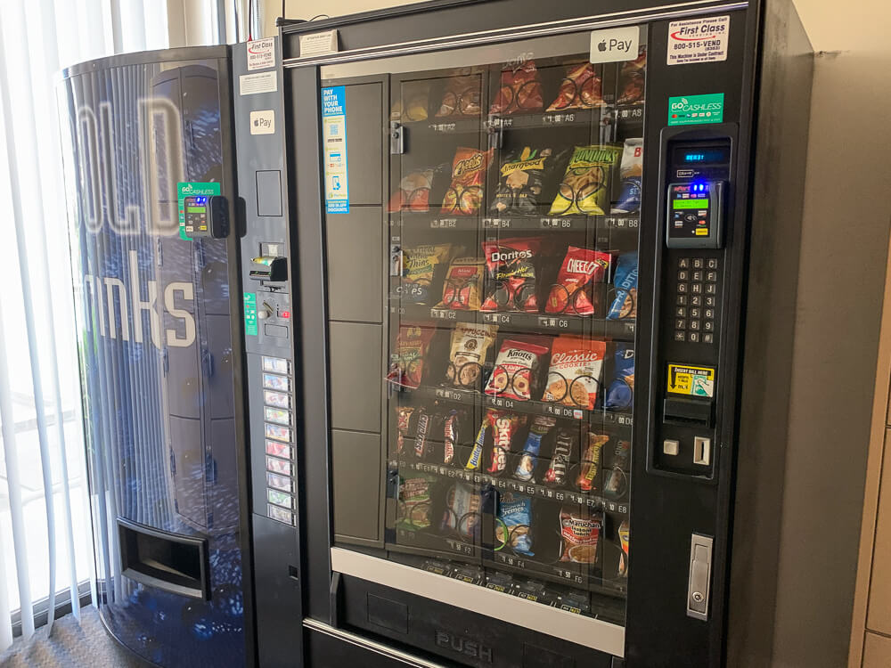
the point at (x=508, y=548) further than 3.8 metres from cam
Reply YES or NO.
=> NO
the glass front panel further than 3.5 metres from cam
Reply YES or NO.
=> NO
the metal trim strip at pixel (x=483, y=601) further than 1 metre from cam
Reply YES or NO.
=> YES
